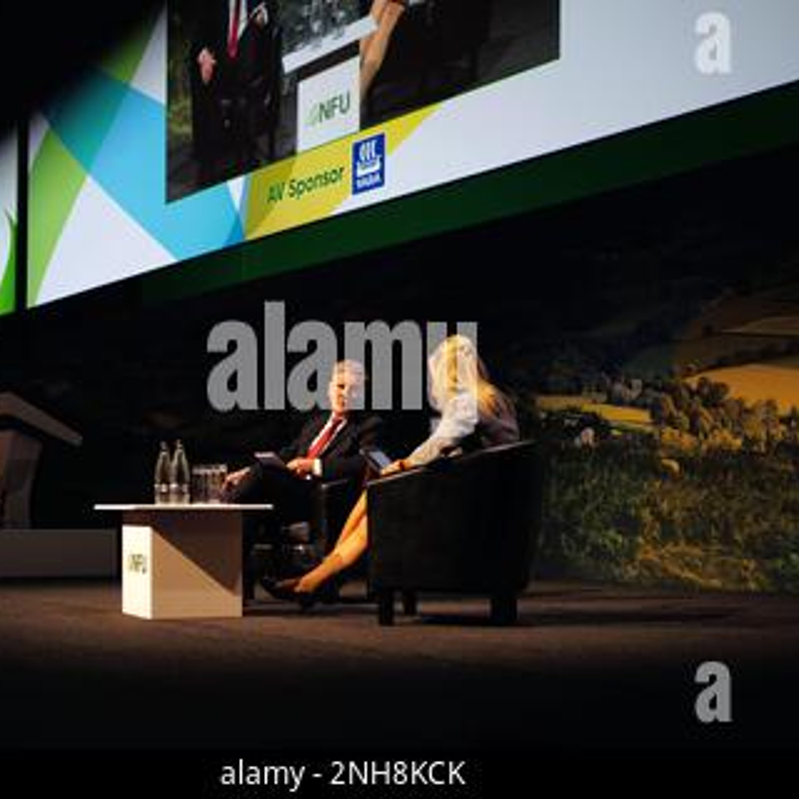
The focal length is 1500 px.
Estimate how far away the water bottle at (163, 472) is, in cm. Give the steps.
Edges: (163, 441), (161, 502)
True size ≈ 23.5 cm
Apparent size = √((163 - 161)² + (502 - 441)²) = 61 px
Distance = focal length · true size / apparent size = 1500 · 23.5 / 61 = 577.9 cm
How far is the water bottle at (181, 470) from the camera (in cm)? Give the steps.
Edges: (180, 440), (180, 500)
True size ≈ 23.2 cm
Apparent size = 500 - 440 = 60 px
Distance = focal length · true size / apparent size = 1500 · 23.2 / 60 = 580.0 cm
